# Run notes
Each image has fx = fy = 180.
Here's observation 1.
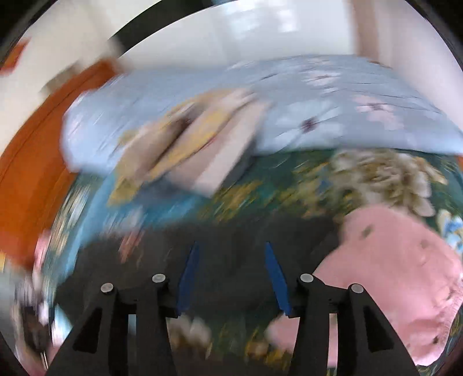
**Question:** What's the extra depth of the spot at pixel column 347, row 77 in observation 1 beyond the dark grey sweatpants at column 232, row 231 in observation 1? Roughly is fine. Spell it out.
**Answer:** One hundred twenty-three millimetres

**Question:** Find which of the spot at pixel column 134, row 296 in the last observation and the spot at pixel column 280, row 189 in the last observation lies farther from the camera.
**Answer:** The spot at pixel column 280, row 189 in the last observation

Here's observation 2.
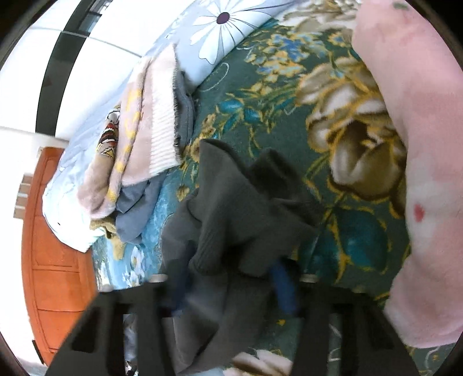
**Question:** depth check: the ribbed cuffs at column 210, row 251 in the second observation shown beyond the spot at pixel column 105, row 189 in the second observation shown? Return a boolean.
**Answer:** False

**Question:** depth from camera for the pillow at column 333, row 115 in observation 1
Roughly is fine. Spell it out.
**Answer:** Three hundred thirty-eight millimetres

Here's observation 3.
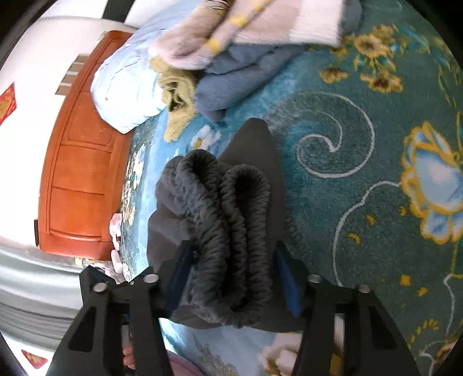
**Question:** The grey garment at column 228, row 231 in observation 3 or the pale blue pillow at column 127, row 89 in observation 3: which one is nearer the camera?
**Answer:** The grey garment

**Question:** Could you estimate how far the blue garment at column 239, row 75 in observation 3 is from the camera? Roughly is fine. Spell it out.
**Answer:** One hundred ninety-two millimetres

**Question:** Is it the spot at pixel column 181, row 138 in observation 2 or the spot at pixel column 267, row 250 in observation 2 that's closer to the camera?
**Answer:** The spot at pixel column 267, row 250 in observation 2

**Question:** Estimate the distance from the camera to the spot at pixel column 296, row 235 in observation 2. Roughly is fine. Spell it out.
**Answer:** Eighty-nine millimetres

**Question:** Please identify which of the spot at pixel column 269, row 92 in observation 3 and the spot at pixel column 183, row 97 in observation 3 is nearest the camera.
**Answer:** The spot at pixel column 269, row 92 in observation 3

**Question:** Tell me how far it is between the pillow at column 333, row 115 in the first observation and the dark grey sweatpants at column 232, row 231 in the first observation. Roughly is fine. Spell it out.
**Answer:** Three hundred fifty-two millimetres

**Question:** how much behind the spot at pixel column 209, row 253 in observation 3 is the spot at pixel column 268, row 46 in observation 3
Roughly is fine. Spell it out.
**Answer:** Fifty-seven millimetres

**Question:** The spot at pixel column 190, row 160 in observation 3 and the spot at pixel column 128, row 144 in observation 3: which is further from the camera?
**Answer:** The spot at pixel column 128, row 144 in observation 3

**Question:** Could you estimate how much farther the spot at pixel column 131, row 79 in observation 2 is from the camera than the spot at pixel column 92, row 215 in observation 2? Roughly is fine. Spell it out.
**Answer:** Thirty-eight millimetres

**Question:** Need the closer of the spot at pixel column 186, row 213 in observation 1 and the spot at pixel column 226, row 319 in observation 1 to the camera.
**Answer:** The spot at pixel column 226, row 319 in observation 1

